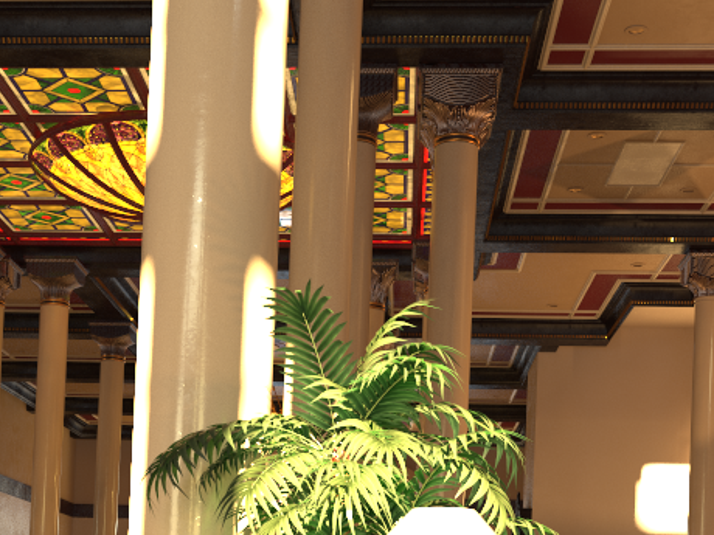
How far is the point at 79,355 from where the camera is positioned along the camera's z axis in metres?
24.4

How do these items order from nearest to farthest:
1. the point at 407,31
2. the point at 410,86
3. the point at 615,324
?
the point at 407,31, the point at 410,86, the point at 615,324

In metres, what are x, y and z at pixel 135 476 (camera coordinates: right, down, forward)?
(-0.55, 0.51, 3.35)

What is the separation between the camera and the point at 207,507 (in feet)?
10.7

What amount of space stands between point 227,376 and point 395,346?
19.8 m

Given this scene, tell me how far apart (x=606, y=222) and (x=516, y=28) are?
17.6 ft

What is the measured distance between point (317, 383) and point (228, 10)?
106 centimetres

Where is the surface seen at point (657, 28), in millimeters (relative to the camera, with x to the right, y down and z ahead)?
(2332, -1815, 11502)

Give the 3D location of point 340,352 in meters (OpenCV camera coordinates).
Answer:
(-0.03, 0.19, 3.01)

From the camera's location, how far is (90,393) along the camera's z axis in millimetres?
28131

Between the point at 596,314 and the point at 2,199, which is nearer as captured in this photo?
the point at 2,199

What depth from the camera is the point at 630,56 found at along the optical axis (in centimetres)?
1200

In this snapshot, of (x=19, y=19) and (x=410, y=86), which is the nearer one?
(x=19, y=19)

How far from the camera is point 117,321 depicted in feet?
66.6

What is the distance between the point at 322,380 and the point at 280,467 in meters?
0.30

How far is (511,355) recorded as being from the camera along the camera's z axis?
23660 millimetres

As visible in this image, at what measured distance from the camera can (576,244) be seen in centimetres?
1610

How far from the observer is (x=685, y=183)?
1499 centimetres

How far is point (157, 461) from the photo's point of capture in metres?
3.14

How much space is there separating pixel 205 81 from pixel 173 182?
0.26 m

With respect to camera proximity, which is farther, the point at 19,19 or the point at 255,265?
the point at 19,19

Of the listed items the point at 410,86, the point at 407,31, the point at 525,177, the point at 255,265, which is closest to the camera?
the point at 255,265

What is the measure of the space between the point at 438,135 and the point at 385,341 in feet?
27.9
